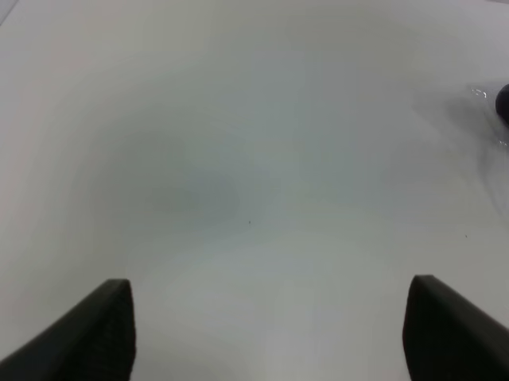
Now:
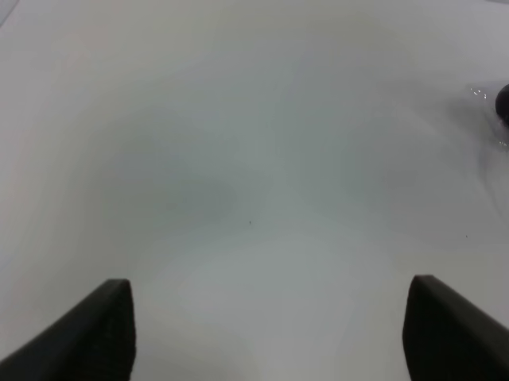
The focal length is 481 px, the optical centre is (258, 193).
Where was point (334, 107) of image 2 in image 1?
[334, 107]
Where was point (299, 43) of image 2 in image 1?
[299, 43]
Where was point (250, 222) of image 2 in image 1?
[249, 222]
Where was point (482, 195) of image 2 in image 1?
[482, 195]
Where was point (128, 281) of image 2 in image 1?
[128, 281]
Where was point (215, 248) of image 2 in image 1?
[215, 248]
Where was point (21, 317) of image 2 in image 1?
[20, 318]
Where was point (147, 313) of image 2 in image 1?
[146, 314]
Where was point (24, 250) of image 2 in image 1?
[22, 250]
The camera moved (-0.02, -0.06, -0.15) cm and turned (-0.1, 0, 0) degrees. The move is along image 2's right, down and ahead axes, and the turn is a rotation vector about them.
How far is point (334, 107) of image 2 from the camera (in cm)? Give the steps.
In image 1: (334, 107)
Lens distortion: small
With the camera's turn undone = (334, 107) rotated by (0.1, 0, 0) degrees = (334, 106)
Shift in y = 106 - 107 = -1 px, too small to triangulate
Depth ≈ 48.9 cm
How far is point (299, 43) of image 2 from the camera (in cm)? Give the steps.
In image 1: (299, 43)
Lens distortion: small
With the camera's turn undone = (299, 43) rotated by (0.1, 0, 0) degrees = (299, 42)
Shift in y = 42 - 43 = -1 px, too small to triangulate
Depth ≈ 55.0 cm
